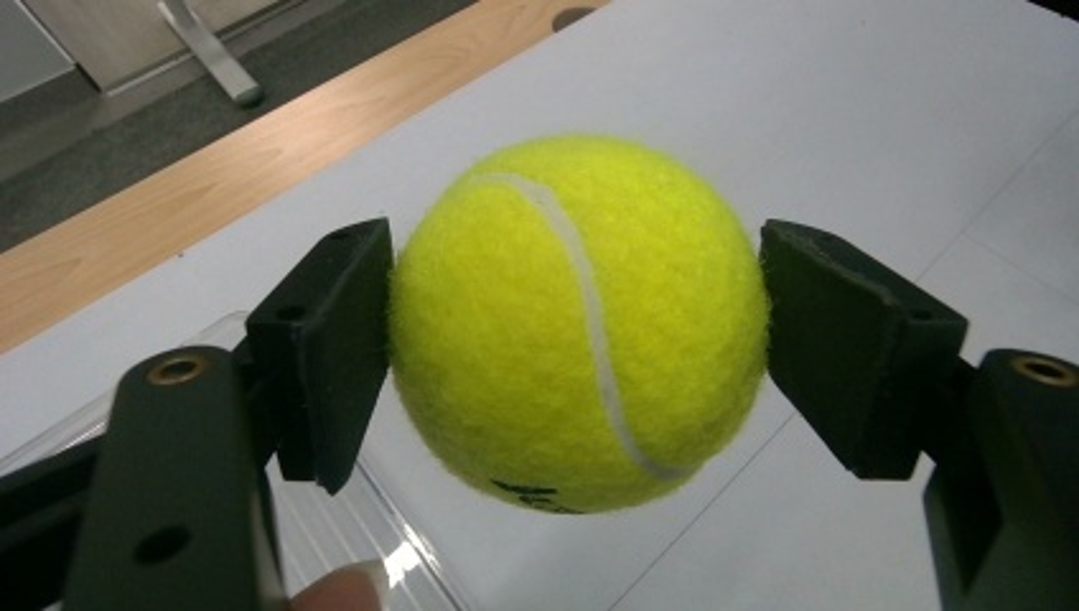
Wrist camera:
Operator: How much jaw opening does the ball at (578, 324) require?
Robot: 2.1 in
